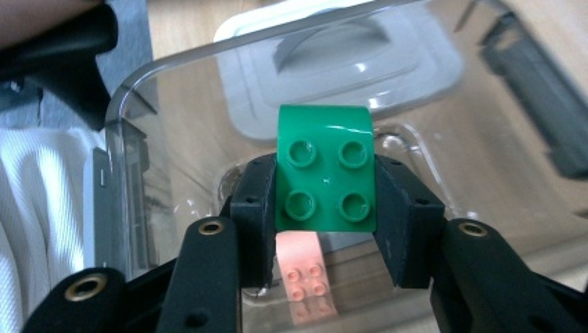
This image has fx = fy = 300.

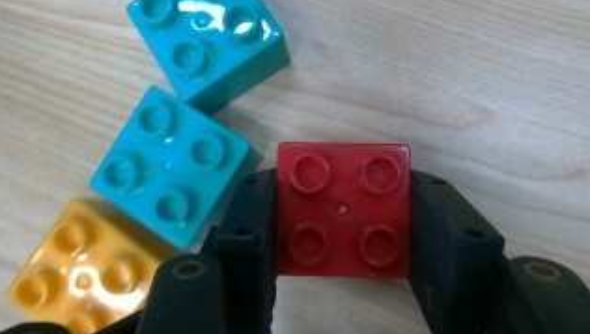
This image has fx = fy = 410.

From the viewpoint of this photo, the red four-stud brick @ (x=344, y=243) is 8.9 cm away.
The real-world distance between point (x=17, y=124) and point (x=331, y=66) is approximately 10.1 cm.
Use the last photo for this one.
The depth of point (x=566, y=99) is 11.4 cm.
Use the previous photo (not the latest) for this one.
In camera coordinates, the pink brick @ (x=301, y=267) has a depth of 22.0 cm.
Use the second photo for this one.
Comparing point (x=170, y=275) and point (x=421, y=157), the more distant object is point (x=421, y=157).
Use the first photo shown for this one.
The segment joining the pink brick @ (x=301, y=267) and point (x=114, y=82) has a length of 120.9 cm.
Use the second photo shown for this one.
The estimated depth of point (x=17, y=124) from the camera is 13.0 cm.
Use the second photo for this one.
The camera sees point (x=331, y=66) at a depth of 12.2 cm.
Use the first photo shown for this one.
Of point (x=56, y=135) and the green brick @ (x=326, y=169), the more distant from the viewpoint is point (x=56, y=135).
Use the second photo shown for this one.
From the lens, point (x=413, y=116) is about 11.8 cm away.
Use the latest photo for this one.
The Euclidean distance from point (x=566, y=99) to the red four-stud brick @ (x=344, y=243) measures 7.9 cm.
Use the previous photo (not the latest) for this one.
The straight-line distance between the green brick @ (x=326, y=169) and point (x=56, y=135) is 32.9 cm.
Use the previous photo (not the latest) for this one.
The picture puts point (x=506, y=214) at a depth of 25.3 cm.
